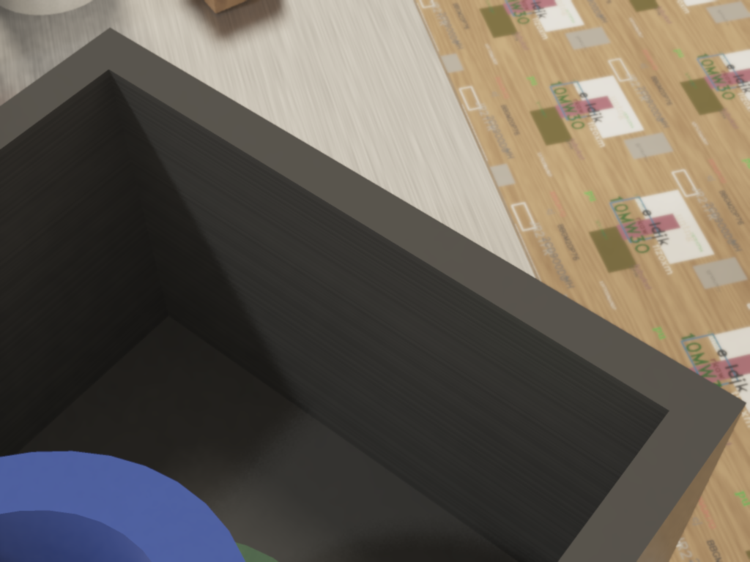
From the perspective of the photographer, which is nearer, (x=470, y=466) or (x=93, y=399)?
(x=470, y=466)

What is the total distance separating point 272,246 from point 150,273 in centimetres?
7.9

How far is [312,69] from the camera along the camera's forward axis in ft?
1.63

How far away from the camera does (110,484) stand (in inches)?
10.40

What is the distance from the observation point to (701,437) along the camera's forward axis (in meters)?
0.25

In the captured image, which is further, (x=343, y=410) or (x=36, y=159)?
(x=343, y=410)

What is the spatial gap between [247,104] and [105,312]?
0.14 metres

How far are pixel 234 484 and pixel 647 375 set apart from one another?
0.529 ft

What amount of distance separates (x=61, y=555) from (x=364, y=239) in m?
0.10

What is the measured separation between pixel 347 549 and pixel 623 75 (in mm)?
1510

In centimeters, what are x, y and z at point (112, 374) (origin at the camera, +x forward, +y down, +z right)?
(39.9, 3.2, -9.0)

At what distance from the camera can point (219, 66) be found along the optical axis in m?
0.50

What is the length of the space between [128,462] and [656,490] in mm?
118

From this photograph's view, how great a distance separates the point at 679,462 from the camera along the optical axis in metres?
0.25

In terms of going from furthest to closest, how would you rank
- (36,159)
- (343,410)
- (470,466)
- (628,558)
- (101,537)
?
(343,410) > (470,466) > (36,159) > (101,537) > (628,558)

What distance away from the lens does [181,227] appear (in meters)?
0.36

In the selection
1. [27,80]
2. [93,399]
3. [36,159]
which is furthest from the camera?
[27,80]

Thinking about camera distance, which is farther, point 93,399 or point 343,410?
point 93,399

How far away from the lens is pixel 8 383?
357mm

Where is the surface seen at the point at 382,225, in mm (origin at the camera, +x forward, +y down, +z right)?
(287, -14, 2)

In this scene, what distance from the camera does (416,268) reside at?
284mm

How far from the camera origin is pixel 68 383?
1.259ft

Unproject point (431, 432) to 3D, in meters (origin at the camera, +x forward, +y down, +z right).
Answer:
(0.338, 0.044, 0.016)
